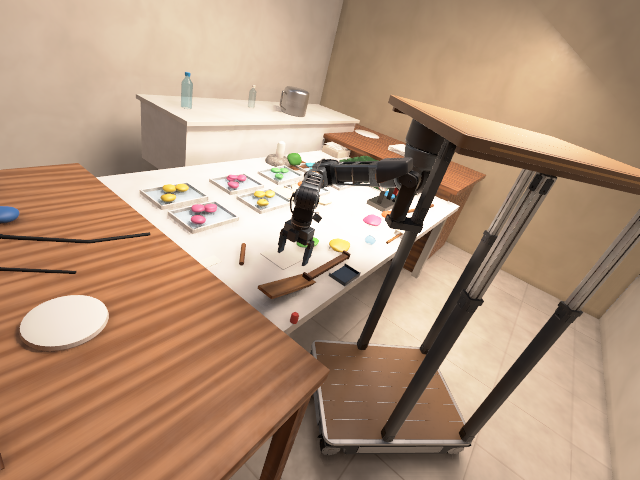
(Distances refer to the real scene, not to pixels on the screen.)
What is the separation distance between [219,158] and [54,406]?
73.22 inches

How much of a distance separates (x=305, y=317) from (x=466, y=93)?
123.05 inches

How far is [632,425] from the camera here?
6.093 ft

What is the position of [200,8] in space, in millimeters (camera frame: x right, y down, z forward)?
(-943, -1827, 2622)

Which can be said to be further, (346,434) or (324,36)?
(324,36)

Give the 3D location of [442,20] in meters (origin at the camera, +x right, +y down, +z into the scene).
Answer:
(1.200, -2.151, 3.255)

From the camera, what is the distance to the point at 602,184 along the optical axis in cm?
90.8

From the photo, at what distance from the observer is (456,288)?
177.7 centimetres

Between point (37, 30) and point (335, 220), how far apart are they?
2.094 meters

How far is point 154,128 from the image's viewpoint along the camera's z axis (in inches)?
88.16

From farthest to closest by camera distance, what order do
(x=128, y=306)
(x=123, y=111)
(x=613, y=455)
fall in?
(x=123, y=111) > (x=613, y=455) > (x=128, y=306)

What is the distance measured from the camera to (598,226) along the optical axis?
297.4 cm

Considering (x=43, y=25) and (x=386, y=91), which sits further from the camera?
(x=386, y=91)

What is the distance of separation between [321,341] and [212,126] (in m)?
1.521

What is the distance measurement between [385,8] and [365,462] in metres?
4.055

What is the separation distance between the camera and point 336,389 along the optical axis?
1.655 meters

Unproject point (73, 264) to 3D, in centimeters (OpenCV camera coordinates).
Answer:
(-82.2, 8.2, 110.7)

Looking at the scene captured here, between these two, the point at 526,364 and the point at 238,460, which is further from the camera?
the point at 526,364

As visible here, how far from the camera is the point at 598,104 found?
108.46 inches

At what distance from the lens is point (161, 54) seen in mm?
2561

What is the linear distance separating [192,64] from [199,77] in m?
0.120

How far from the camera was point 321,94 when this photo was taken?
4278 millimetres

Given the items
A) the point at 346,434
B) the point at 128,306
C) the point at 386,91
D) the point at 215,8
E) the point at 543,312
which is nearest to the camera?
the point at 128,306
